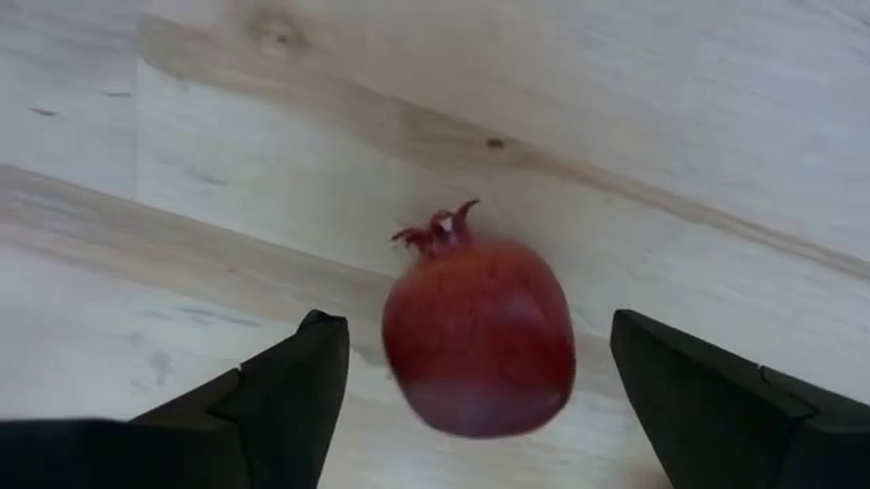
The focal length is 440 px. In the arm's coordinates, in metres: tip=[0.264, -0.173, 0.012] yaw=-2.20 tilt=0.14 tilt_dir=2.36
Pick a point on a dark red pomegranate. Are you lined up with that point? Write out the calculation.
Dark red pomegranate: at (479, 337)
Spot straight below the gripper: (479, 325)
Offset right in the image ≈ 0.000 m
Offset up in the image ≈ 0.007 m (measured parallel to the ground, though from here the point appears below the landing spot)
Image right, in the arm's axes = (cos(yaw), sin(yaw)) = (cos(-2.20), sin(-2.20)) = (-0.589, -0.808)
Image up, in the arm's axes = (-sin(yaw), cos(yaw)) = (0.808, -0.589)
Move = offset right × image right + offset up × image up = 0.000 × (-0.589, -0.808) + 0.007 × (0.808, -0.589) = (0.006, -0.004) m
Goal = tip + move = (0.264, -0.173) + (0.006, -0.004) = (0.270, -0.177) m
Distance to move = √(0.006² + (-0.004)²) = 0.007 m
Lined up (within 0.02 m)? 0.007 < 0.02, so yes
